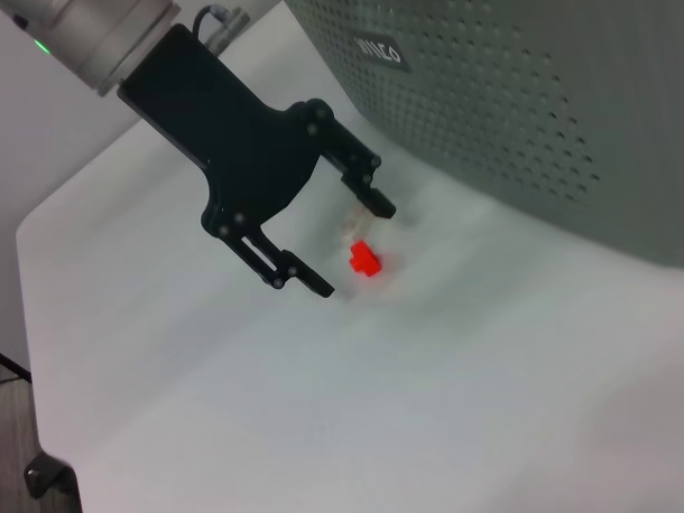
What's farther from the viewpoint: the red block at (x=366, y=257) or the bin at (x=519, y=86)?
the red block
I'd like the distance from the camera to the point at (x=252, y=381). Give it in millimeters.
400 millimeters
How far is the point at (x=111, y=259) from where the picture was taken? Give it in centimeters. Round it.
59 centimeters
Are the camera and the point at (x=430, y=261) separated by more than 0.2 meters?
yes
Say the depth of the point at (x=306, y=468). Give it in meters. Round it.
0.34 meters
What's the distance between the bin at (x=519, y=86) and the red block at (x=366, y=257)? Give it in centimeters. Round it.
16 centimeters
